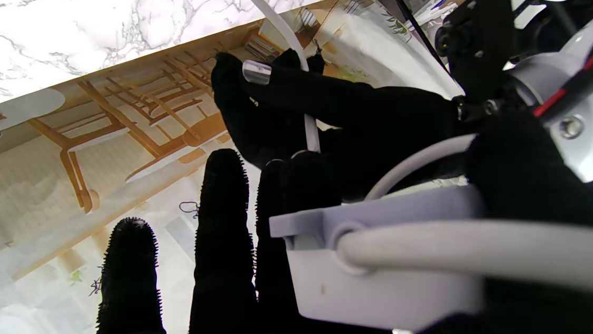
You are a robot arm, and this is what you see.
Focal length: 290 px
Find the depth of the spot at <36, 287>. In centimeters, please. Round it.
Approximately 45 cm
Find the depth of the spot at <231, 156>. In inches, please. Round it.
Approximately 5 in
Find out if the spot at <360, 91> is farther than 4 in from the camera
Yep
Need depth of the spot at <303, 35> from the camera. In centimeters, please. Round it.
Approximately 115 cm
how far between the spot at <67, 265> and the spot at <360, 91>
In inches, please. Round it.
Approximately 23 in
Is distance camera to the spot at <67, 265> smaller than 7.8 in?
Nope
